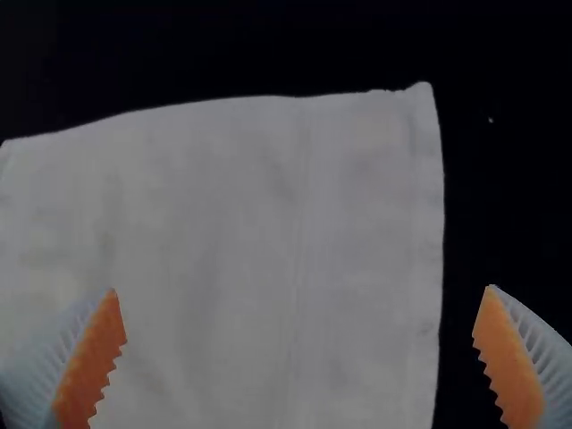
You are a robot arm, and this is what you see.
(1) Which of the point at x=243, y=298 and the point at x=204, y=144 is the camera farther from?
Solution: The point at x=204, y=144 is the more distant one.
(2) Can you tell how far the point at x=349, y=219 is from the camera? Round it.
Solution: That's 29 cm.
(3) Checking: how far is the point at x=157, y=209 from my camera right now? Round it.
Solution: Around 34 cm.
